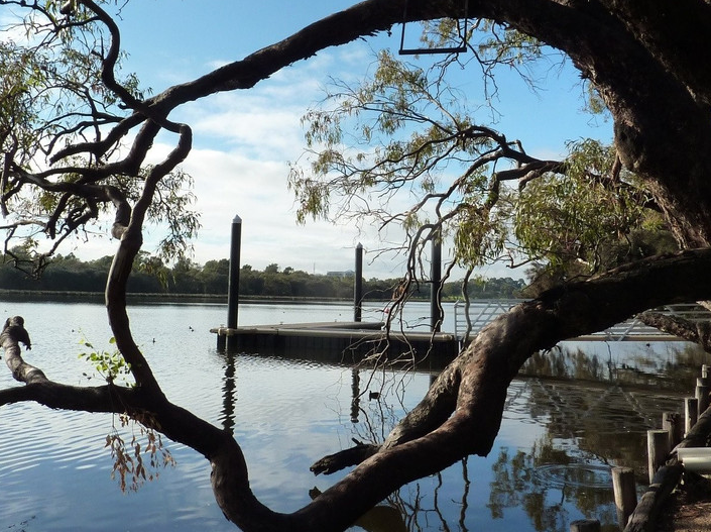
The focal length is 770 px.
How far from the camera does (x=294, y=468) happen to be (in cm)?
925

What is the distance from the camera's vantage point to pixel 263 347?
2192 centimetres

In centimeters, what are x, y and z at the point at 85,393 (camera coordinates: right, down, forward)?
(-173, 81, 499)

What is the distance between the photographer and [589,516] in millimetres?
7461

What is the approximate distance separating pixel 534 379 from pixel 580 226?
9.89m

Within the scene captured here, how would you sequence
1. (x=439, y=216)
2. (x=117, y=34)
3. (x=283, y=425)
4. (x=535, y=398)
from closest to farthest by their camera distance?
(x=117, y=34), (x=439, y=216), (x=283, y=425), (x=535, y=398)

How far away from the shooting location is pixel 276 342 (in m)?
21.9

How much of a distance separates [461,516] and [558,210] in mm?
3341

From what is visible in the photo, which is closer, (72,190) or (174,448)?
(72,190)

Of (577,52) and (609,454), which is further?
(609,454)

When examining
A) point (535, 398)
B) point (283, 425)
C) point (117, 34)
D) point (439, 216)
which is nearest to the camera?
point (117, 34)

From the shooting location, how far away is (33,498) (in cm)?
798

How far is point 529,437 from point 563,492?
2823 mm

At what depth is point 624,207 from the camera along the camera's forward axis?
826 centimetres

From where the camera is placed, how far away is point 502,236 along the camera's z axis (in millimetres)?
8980

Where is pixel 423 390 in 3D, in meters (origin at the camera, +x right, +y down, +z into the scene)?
(1.39, 2.53, 16.06)

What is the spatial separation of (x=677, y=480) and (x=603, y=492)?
9.24 ft

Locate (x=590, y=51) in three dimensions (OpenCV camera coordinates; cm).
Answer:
(151, -137, 486)

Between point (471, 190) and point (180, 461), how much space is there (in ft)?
15.7

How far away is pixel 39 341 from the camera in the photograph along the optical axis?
69.9 feet

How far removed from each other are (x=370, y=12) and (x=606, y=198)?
4.18 meters

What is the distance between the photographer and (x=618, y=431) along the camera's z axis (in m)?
11.4

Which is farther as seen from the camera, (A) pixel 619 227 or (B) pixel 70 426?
(B) pixel 70 426
